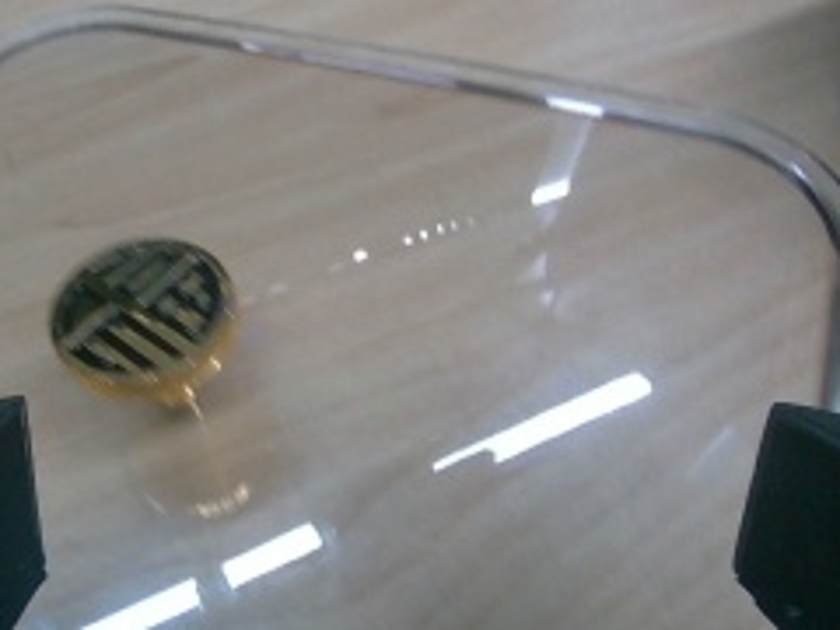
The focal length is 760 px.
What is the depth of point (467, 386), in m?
0.16
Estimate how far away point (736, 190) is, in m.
0.18
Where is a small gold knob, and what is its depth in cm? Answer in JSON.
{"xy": [148, 316], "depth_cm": 13.1}
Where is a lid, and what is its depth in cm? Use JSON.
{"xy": [365, 421], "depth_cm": 15.6}
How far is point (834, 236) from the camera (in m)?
0.17
